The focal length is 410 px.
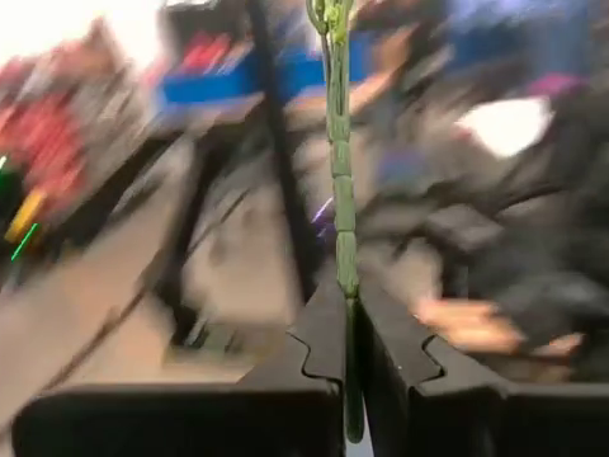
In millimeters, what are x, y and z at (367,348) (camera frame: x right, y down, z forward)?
(13, 24, 83)

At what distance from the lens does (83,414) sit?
34mm

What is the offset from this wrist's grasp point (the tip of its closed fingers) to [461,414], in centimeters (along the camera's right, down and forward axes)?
(0.5, 0.1, -6.5)

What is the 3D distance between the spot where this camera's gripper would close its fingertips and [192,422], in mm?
78

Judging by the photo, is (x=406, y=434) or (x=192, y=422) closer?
(x=192, y=422)

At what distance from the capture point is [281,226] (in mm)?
504

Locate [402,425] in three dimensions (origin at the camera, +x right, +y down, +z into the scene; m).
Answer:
(0.015, 0.030, 0.062)

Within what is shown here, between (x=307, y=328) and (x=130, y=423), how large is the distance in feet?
0.146

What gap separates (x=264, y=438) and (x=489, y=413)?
21mm

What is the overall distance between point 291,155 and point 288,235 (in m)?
0.099

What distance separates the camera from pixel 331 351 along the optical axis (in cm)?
6.8

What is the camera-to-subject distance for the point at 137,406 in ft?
0.112

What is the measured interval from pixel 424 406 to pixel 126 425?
0.124 feet

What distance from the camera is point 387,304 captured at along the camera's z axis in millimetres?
89

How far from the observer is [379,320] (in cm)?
8.0

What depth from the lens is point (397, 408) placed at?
0.065 metres

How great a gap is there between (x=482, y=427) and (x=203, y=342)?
28.45 inches

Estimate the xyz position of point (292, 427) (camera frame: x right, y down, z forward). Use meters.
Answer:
(-0.001, 0.017, 0.034)

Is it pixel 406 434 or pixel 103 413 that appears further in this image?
pixel 406 434

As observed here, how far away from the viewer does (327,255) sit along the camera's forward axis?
1.686ft

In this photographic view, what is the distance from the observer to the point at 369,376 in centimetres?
8.3
